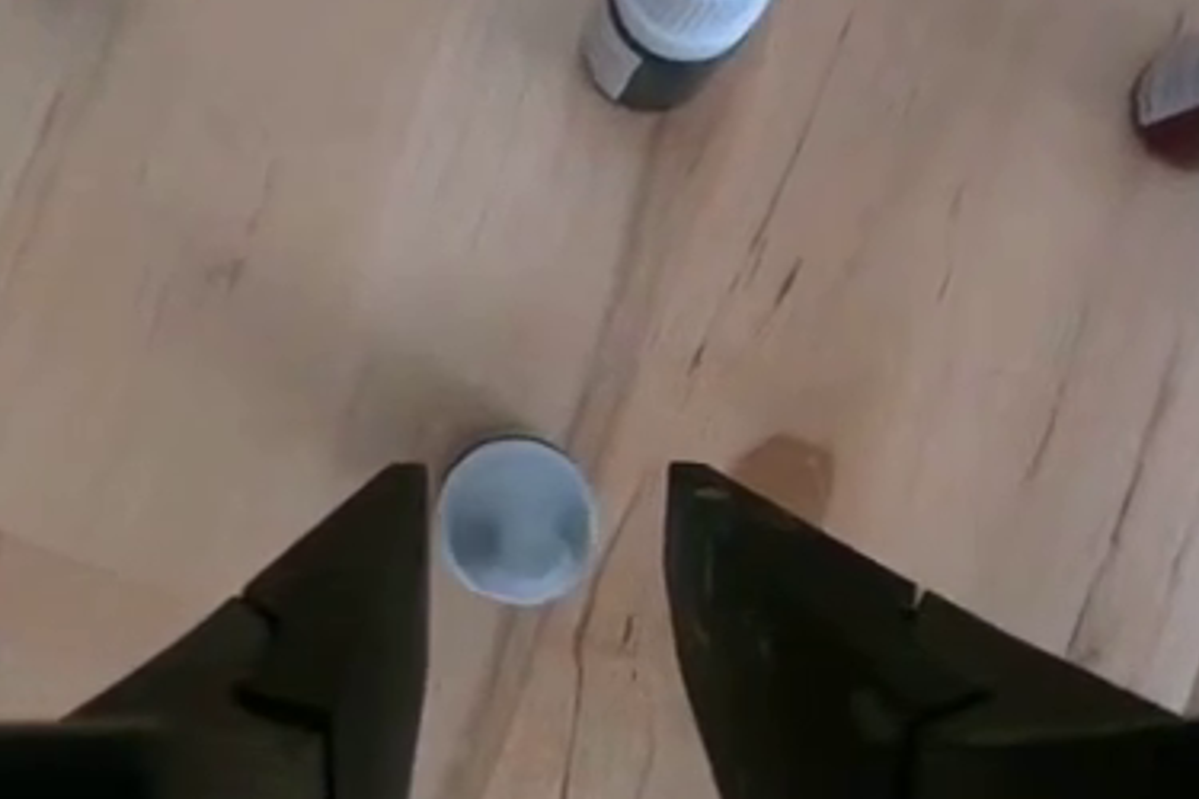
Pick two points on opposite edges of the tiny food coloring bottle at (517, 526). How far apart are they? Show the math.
True span ≈ 1.7 cm
Edges: (517, 439), (517, 605)
Span in the image = 605 - 439 = 166 px
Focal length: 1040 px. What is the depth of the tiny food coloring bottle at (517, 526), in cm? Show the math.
Distance from the camera = focal length · true span / span in the image = 1040 · 1.7 / 166 = 10.7 cm
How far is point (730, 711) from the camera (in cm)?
8.6
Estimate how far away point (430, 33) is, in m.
0.148
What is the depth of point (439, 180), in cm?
14.7
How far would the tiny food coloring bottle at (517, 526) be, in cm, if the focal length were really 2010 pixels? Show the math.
Distance from the camera = focal length · true span / span in the image = 2010 · 1.7 / 166 = 20.6 cm
